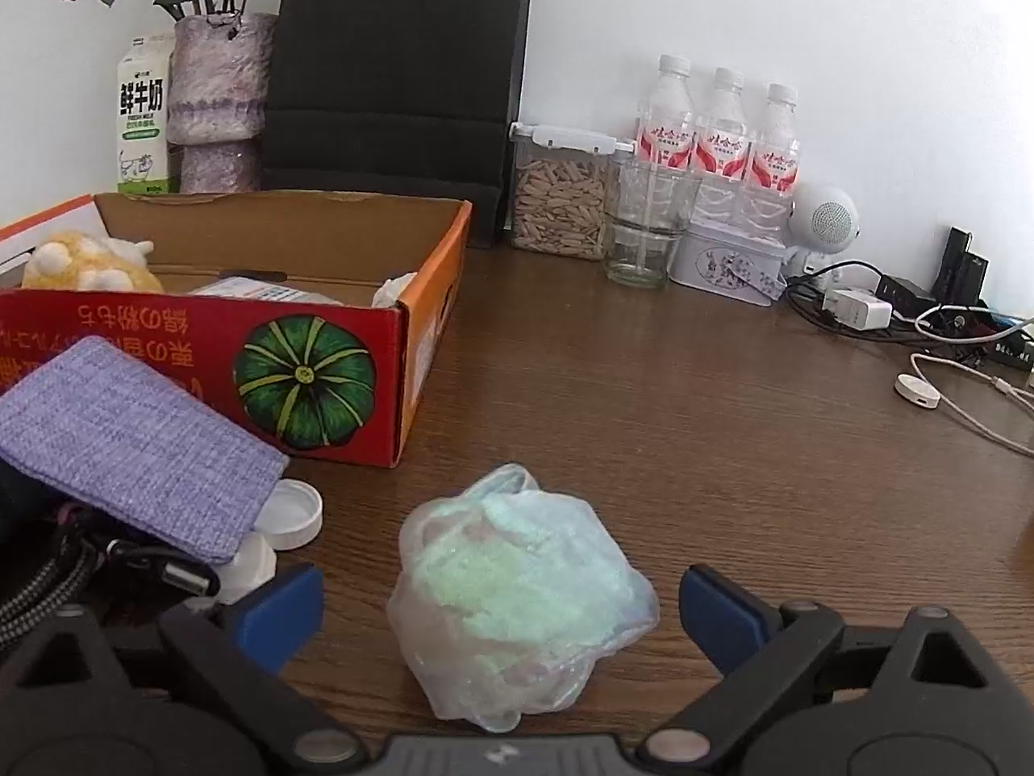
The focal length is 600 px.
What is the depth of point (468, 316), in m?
0.41
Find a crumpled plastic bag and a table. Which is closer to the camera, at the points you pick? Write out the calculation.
Crumpled plastic bag: pixel (520, 590), depth: about 13.5 cm
Table: pixel (706, 427), depth: about 31.7 cm
Comparison: 13.5 < 31.7
Closer to the camera: crumpled plastic bag
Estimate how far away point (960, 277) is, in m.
0.58
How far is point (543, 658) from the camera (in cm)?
12.9
